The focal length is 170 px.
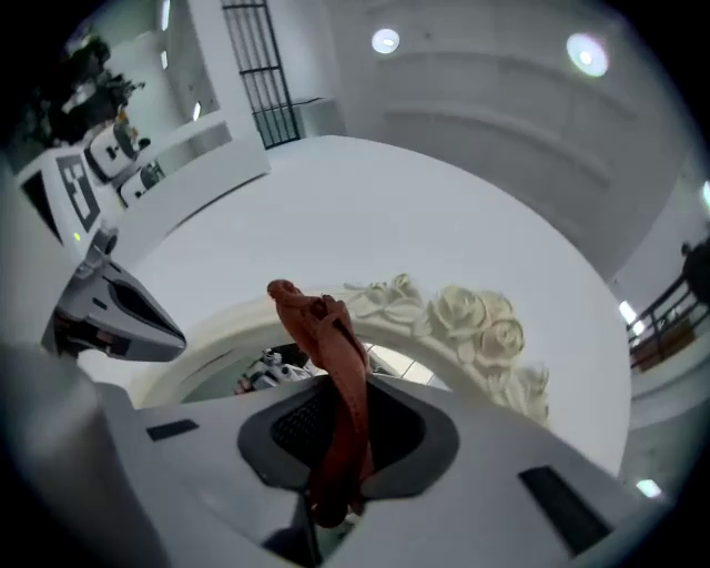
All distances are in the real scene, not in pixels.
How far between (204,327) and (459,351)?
298 mm

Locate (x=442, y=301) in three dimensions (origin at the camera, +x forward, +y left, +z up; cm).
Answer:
(14.6, -8.1, -1.3)

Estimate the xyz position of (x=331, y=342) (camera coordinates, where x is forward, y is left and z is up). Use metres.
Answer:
(0.097, 0.015, -0.033)

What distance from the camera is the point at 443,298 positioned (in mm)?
147

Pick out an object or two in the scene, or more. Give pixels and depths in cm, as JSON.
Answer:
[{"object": "bunched red cloth", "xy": [330, 353], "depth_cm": 9.2}]

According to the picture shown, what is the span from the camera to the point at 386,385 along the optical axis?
0.083 meters

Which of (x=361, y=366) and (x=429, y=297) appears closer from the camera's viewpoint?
(x=361, y=366)

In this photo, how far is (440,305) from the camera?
0.145m

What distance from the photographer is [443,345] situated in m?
0.140

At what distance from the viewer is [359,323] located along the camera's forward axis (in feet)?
0.547

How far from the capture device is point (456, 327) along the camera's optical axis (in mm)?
134

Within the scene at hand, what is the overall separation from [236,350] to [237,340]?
0.056 ft

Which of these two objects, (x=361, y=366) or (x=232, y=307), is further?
(x=232, y=307)

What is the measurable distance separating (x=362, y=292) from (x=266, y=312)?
114 mm

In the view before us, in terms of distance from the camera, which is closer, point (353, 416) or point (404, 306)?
point (353, 416)

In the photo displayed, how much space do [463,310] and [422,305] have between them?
0.126ft

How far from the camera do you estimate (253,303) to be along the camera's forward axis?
0.627 feet

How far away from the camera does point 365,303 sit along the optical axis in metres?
0.170
